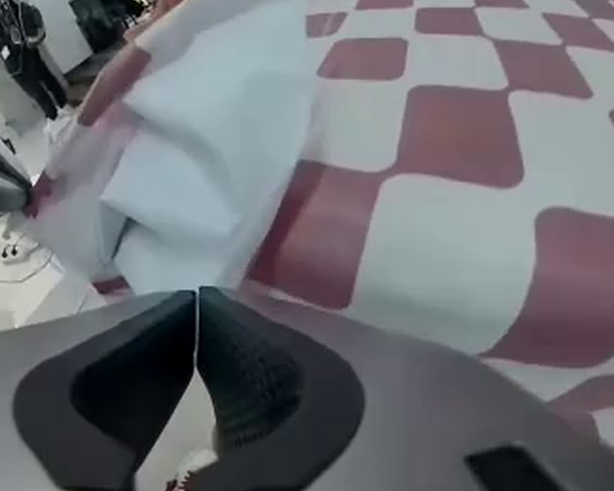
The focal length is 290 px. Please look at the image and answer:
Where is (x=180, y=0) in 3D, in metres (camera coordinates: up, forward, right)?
(1.698, 1.377, -0.785)

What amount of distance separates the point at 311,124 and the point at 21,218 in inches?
9.61

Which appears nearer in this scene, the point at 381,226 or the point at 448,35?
the point at 381,226

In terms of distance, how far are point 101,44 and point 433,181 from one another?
4.143 m

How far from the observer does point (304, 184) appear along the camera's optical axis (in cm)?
14.9

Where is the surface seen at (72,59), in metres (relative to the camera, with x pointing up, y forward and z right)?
(2.112, 2.122, -2.727)

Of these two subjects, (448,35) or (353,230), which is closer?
(353,230)

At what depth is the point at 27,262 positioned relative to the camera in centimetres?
105.1

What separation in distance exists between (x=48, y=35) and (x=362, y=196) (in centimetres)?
396.1

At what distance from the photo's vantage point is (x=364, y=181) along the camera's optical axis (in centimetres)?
14.5

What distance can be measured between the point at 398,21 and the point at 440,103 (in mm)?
153

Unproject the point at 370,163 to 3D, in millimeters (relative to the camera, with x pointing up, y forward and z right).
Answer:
(40, 150, 34)

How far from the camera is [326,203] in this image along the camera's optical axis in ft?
0.465

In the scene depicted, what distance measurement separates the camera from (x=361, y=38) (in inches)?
9.12

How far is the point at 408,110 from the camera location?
0.555 ft

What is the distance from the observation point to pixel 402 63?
19.9cm

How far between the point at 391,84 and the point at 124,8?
181.04 inches

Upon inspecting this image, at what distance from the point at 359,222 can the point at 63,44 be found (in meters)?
4.014

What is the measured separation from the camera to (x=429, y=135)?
155 millimetres

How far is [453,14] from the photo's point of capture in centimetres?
23.9
